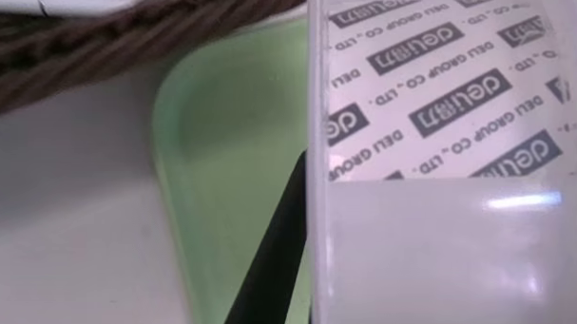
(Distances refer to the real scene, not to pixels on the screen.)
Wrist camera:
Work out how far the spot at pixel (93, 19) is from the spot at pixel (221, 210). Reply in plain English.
The spot at pixel (93, 19) and the spot at pixel (221, 210) are 9.9 centimeters apart.
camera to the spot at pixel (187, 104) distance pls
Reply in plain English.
The spot at pixel (187, 104) sits 25.7 centimeters from the camera.
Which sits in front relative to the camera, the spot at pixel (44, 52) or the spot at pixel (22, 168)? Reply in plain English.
Comparing the spot at pixel (44, 52) with the spot at pixel (22, 168), the nearer to the camera is the spot at pixel (44, 52).
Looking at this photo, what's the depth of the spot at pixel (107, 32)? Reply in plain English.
Looking through the camera, the spot at pixel (107, 32) is about 17.7 centimeters away.
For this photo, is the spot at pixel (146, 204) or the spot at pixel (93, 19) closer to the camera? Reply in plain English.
Between the spot at pixel (93, 19) and the spot at pixel (146, 204), the nearer to the camera turns out to be the spot at pixel (93, 19).
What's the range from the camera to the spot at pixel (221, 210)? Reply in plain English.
The depth of the spot at pixel (221, 210) is 25.4 centimeters.
